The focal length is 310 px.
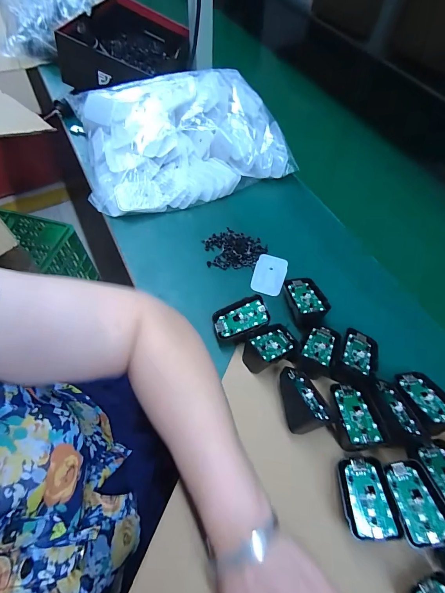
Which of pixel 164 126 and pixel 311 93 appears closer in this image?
pixel 164 126

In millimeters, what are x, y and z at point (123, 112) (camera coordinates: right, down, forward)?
(-164, -304, 515)

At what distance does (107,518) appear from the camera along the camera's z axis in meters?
0.32

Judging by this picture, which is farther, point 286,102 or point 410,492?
point 286,102

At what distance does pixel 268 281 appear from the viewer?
0.46 m

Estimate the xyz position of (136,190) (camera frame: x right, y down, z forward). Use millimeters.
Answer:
(-135, -167, 493)

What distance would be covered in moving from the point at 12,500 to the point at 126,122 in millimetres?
515

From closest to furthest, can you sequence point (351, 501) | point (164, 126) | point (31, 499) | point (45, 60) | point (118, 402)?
point (31, 499), point (351, 501), point (118, 402), point (164, 126), point (45, 60)

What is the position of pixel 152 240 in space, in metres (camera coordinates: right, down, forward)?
(-0.120, -0.095, 0.532)

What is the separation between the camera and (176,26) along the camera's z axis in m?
0.70

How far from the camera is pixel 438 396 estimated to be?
0.35m

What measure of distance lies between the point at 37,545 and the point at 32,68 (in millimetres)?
958

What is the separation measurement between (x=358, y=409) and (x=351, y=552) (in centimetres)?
12.7

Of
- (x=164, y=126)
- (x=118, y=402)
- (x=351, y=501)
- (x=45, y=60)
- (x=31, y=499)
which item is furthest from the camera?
(x=45, y=60)

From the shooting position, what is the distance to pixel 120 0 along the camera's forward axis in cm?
66.9

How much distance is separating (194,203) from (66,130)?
314 millimetres

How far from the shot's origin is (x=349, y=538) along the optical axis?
0.29 meters

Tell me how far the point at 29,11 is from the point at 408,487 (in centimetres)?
113.8

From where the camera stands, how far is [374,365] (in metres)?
0.37

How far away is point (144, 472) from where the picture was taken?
15.92 inches

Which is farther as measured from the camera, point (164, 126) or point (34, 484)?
point (164, 126)

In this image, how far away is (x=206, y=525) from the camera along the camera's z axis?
0.25m

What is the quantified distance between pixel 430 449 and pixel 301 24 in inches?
50.54
